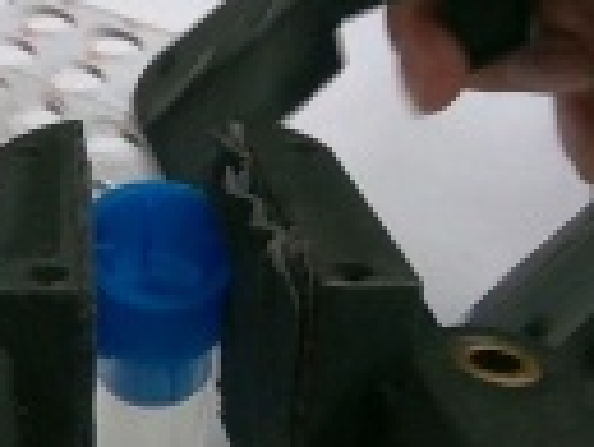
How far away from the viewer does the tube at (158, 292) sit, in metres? 0.093
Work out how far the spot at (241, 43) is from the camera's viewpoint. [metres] 0.159
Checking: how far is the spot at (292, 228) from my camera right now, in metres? 0.084
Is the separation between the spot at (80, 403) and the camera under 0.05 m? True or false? false
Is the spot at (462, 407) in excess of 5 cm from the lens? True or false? true
